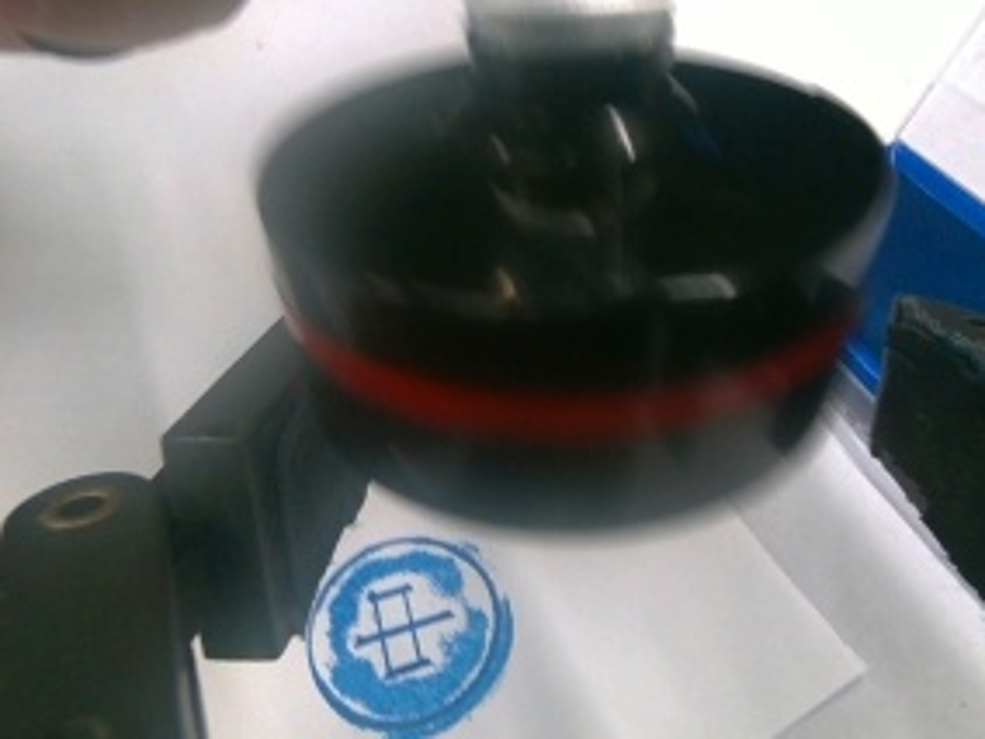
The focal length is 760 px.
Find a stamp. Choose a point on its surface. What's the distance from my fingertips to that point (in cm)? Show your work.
Where the fingertips would meet: pixel (627, 366), depth ≈ 11.2 cm
Stamp: pixel (407, 636), depth ≈ 15.7 cm
Forward = object depth − fingertip depth = 15.7 − 11.2 = 4.5 cm
Right of the fingertips ≈ -4.2 cm
Down from the fingertips ≈ 5.9 cm
Distance = √(forward² + right² + down²) = √(4.5² + (-4.2)² + 5.9²) = 8.5 cm
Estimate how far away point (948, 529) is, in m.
0.09
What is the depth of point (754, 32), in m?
0.34
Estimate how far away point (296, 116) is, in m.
0.28
